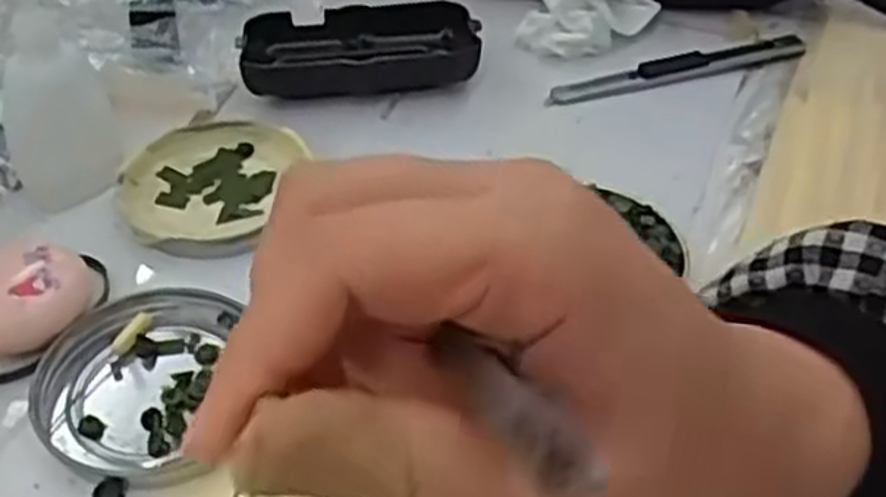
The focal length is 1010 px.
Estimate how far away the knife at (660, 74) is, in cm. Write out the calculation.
Opposite edges: (548, 96), (803, 42)
Actual size parallel to the image plane ≈ 12.4 cm
Size in pixels = √((803 - 548)² + (96 - 42)²) = 261 px
Distance = focal length · actual size / size in pixels = 1010 · 12.4 / 261 = 48.0 cm
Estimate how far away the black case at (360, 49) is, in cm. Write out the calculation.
Opposite edges: (239, 57), (482, 43)
Actual size parallel to the image plane ≈ 11.7 cm
Size in pixels = √((482 - 239)² + (57 - 43)²) = 243 px
Distance = focal length · actual size / size in pixels = 1010 · 11.7 / 243 = 48.6 cm
